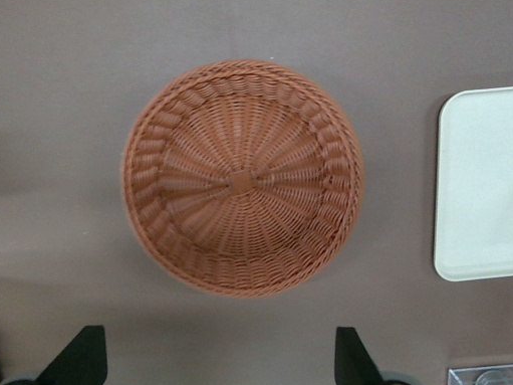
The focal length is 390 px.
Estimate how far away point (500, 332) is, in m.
0.599
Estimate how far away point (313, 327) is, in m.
0.588
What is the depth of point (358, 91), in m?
0.499
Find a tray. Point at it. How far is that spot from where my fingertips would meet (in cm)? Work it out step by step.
Where the fingertips would meet: pixel (223, 332), depth ≈ 16.3 cm
Tray: pixel (498, 132), depth ≈ 51.6 cm
Ahead = object depth - fingertip depth = 51.6 - 16.3 = 35.3 cm
Right of the fingertips ≈ 34.0 cm
Down from the fingertips ≈ -15.3 cm
Straight-line distance = sqrt(ahead^2 + right^2 + down^2) = sqrt(35.3^2 + 34.0^2 + (-15.3)^2) = 51.3 cm
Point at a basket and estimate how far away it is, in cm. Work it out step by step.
Location: (244, 172)
Edges: (122, 178), (362, 178)
Apparent span = 362 - 122 = 240 px
True span ≈ 28.8 cm
Distance = focal length * true span / apparent span = 390 * 28.8 / 240 = 46.8 cm
